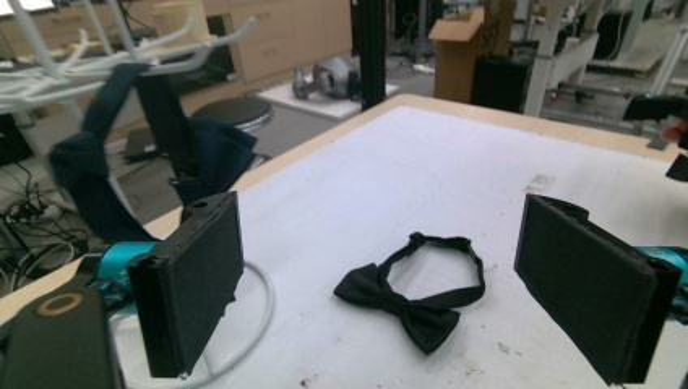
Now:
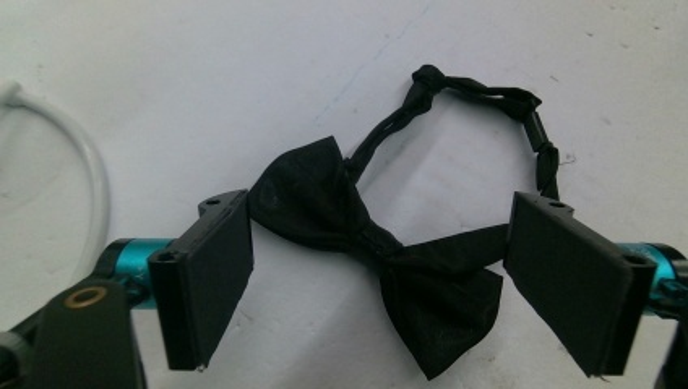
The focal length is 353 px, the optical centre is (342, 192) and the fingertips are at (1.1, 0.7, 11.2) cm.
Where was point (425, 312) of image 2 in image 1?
[422, 325]
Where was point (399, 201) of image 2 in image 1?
[408, 289]
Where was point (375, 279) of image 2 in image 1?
[398, 319]
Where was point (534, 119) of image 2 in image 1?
[469, 248]
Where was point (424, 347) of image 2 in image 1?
[423, 340]
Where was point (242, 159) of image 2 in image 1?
[332, 275]
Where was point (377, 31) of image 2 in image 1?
[392, 222]
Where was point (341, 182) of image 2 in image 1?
[378, 275]
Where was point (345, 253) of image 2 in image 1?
[383, 309]
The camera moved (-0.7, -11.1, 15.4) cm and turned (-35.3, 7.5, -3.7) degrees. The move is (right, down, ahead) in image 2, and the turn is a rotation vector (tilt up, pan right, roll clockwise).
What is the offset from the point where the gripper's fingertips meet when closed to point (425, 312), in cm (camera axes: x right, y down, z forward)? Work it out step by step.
Match in image 1: (422, 325)
Lens distortion: small
Corrected for the turn = (422, 325) rotated by (35.3, -7.5, 3.7) degrees = (370, 102)
Disparity in y = 102 − 312 = -210 px
Pixels from centre = 102 − 192 = -90 px
Depth = (focal length × move down − pixels from centre × move ahead) ÷ disparity = (353 × (-11.1) − (-90) × 15.4) ÷ (-210) = (-3918.3 − (-1386)) ÷ (-210) = -2532.3 ÷ (-210) = 12.1 cm
Right of the camera = (x − centre x) × depth ÷ focal length = (425 − 342) × 12.1 ÷ 353 = 2.8 cm
Down from the camera = (y − centre y) × depth ÷ focal length = (312 − 192) × 12.1 ÷ 353 = 4.1 cm
From the fingertips = (right, down, depth) − fingertips = (2.8, 4.1, 12.1) − (1.1, 0.7, 11.2) = (1.7, 3.4, 0.9) cm
Would closing now pinch that exact spot? no
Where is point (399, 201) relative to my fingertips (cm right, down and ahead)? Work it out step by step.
Match in image 1: (408, 289)
Lens distortion: small
Corrected for the turn = (408, 289) rotated by (35.3, -7.5, 3.7) degrees = (361, 67)
Disparity in y = 67 − 201 = -134 px
Pixels from centre = 67 − 192 = -125 px
Depth = (focal length × move down − pixels from centre × move ahead) ÷ disparity = (353 × (-11.1) − (-125) × 15.4) ÷ (-134) = (-3918.3 − (-1925)) ÷ (-134) = -1993.3 ÷ (-134) = 14.9 cm
Right of the camera = (x − centre x) × depth ÷ focal length = (399 − 342) × 14.9 ÷ 353 = 2.4 cm
Down from the camera = (y − centre y) × depth ÷ focal length = (201 − 192) × 14.9 ÷ 353 = 0.4 cm
From the fingertips = (right, down, depth) − fingertips = (2.4, 0.4, 14.9) − (1.1, 0.7, 11.2) = (1.3, -0.3, 3.7) cm
Would closing now pinch that exact spot? no
